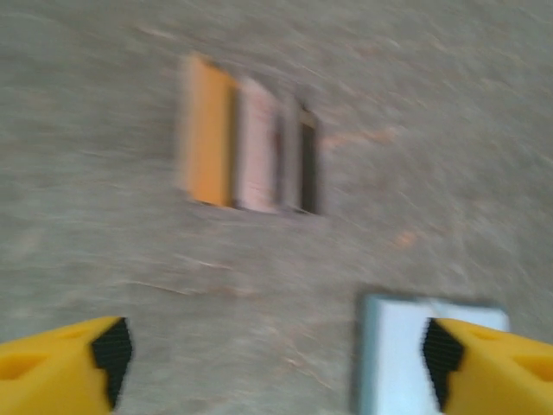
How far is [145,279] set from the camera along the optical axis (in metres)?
0.249

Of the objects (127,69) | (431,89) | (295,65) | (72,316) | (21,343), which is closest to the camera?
(21,343)

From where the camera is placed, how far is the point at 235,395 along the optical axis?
25.5 centimetres

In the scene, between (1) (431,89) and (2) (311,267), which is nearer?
(2) (311,267)

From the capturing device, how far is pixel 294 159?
24.2cm

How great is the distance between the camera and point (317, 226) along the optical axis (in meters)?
0.293

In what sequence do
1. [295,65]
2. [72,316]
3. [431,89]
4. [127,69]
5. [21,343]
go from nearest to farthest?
[21,343]
[72,316]
[127,69]
[295,65]
[431,89]

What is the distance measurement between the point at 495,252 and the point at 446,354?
1.036ft

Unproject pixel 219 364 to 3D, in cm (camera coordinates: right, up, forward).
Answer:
(-4.0, -11.8, 25.5)

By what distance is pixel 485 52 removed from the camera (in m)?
0.379

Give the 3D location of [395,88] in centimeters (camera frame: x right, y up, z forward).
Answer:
(12.2, 11.9, 33.7)

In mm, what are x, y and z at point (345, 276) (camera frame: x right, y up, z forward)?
(63, -59, 293)

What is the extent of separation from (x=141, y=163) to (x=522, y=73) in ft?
1.407

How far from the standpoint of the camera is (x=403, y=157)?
0.327 meters

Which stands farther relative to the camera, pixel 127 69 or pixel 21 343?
pixel 127 69

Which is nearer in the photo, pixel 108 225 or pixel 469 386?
pixel 469 386

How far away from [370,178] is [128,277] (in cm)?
22.1

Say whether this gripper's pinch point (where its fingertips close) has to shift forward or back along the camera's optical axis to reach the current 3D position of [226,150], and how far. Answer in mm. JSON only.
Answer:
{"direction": "forward", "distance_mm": 129}

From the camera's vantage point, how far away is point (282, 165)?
0.822ft

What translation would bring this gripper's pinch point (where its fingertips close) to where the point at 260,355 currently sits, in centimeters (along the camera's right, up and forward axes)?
(-1.0, -8.0, 17.1)

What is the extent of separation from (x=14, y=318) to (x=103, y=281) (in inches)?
2.27

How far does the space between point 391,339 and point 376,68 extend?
253 mm

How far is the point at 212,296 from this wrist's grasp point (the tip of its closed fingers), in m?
0.177

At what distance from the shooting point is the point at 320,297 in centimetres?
28.4

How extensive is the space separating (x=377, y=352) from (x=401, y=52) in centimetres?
29.0

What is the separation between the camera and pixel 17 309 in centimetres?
22.5

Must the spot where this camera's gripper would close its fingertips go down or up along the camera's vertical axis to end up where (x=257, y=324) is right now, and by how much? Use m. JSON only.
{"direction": "down", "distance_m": 0.057}
